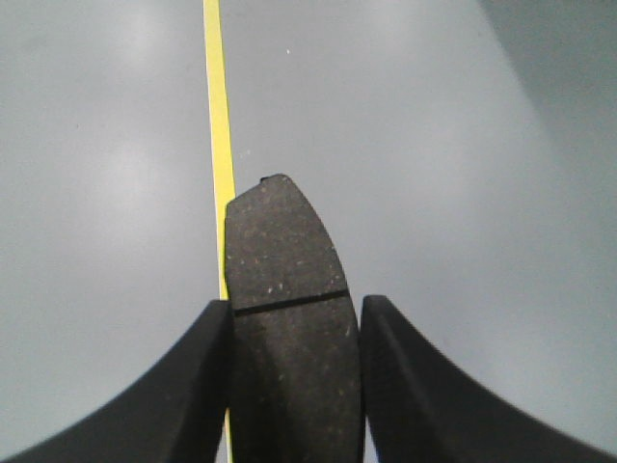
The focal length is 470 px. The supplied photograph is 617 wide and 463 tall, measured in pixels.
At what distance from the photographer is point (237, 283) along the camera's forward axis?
0.12 m

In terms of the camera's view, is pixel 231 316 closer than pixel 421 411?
No

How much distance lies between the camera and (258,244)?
13.3 cm

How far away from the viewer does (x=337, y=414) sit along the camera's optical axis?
0.356 ft

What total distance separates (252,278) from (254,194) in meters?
0.03

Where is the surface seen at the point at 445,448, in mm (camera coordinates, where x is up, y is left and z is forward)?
(-32, -20, 65)

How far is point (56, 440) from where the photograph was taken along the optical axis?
6.4 centimetres

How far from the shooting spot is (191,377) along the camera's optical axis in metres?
0.08

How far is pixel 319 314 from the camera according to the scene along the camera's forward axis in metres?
0.12

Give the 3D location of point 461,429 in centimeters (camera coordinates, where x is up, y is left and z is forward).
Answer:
(-3.0, -2.3, 6.7)

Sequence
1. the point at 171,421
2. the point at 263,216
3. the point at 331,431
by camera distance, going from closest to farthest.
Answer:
the point at 171,421, the point at 331,431, the point at 263,216

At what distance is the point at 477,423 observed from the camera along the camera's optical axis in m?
0.07

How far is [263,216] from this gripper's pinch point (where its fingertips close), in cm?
3.6

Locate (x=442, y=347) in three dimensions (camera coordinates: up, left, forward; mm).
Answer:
(-675, -721, 2377)

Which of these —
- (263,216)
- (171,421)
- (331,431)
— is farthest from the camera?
(263,216)

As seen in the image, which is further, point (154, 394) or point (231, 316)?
point (231, 316)

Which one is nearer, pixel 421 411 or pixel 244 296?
pixel 421 411

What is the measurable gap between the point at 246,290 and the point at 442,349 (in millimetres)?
2450

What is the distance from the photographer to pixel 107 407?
0.239 feet

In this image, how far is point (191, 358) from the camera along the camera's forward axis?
90 millimetres

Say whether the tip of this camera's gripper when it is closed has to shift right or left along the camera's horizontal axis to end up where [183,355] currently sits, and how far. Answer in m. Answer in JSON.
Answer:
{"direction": "left", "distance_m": 0.022}

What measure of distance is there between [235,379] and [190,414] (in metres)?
0.04

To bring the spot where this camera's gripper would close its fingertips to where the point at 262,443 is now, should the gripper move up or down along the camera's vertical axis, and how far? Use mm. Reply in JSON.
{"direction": "down", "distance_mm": 21}

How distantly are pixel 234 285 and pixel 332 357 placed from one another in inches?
1.22

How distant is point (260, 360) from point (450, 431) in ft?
0.18

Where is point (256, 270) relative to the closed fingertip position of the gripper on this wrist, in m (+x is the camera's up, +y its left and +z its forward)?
(0.014, 0.011, 0.007)

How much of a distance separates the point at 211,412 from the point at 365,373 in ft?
0.13
